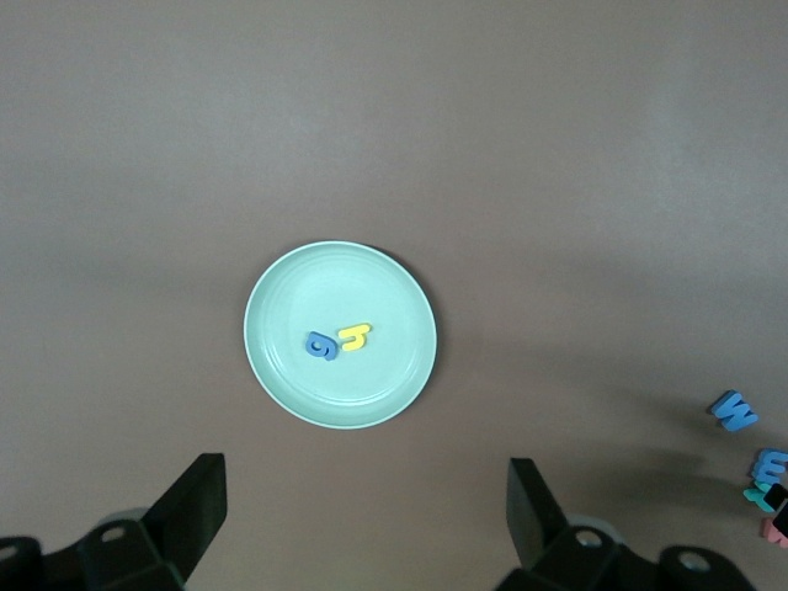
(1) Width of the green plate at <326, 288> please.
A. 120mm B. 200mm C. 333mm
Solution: B
